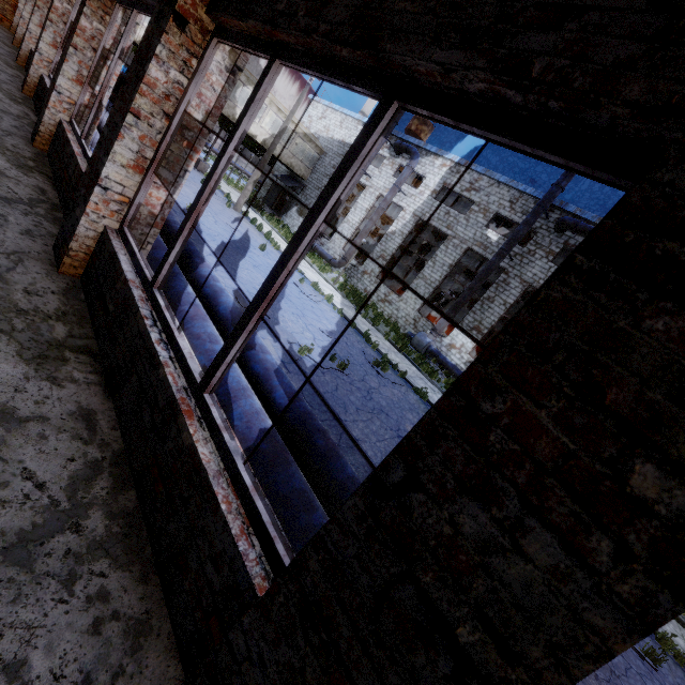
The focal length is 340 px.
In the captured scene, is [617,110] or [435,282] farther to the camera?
[435,282]

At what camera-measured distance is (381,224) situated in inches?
1433

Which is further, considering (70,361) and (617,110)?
(70,361)

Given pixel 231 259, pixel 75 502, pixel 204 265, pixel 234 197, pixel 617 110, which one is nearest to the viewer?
pixel 617 110

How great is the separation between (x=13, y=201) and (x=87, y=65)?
3463 mm

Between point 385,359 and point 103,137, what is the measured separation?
1196 cm

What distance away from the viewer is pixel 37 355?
2.67 meters

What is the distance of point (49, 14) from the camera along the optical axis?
8.13m

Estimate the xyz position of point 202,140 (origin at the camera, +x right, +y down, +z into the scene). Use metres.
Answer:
(-1.49, -2.15, 3.66)

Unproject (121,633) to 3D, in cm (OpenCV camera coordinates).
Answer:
(-109, 143, 168)

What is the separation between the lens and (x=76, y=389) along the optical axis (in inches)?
104

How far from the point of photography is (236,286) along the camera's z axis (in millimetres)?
10547

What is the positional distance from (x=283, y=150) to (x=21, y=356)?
1233 inches

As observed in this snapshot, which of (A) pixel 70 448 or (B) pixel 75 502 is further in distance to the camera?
(A) pixel 70 448

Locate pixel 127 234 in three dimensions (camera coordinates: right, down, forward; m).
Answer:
(-2.21, -1.11, 3.53)

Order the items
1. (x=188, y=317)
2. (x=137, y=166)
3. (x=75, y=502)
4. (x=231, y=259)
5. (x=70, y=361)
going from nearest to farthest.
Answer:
(x=75, y=502)
(x=70, y=361)
(x=137, y=166)
(x=188, y=317)
(x=231, y=259)

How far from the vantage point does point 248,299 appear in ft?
33.9

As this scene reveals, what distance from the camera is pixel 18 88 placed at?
28.9ft

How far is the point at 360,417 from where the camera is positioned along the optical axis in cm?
837

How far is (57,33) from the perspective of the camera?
8375 mm

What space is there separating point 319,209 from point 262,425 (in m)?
2.42

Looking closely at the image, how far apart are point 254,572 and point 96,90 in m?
8.28

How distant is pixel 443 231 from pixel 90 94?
20.3 m
